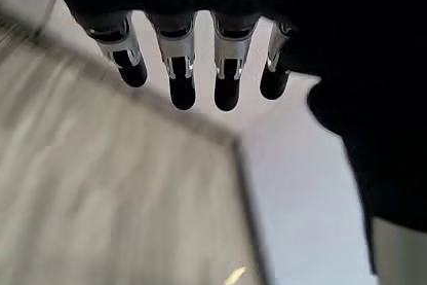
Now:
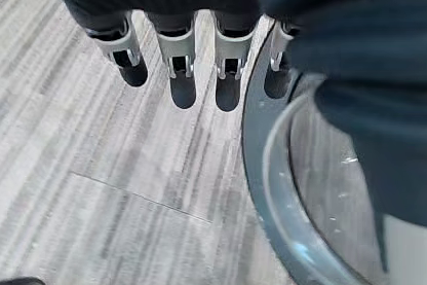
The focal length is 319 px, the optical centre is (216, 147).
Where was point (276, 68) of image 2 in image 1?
on the gripper
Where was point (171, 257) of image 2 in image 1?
out of view
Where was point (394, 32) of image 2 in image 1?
on the gripper
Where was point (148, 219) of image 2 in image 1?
out of view
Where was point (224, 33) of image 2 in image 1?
on the gripper
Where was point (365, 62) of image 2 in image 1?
on the gripper
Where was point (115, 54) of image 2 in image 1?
on the gripper
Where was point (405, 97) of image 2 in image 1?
on the gripper
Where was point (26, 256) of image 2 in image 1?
out of view
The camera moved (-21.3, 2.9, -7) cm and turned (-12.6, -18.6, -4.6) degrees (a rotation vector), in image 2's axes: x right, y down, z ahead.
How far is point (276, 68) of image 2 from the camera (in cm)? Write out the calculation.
In image 1: it moves with the camera, so can't triangulate
Depth: about 12.3 cm
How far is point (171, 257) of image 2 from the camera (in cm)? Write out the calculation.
In image 1: out of view, so can't triangulate
Depth: about 55.7 cm
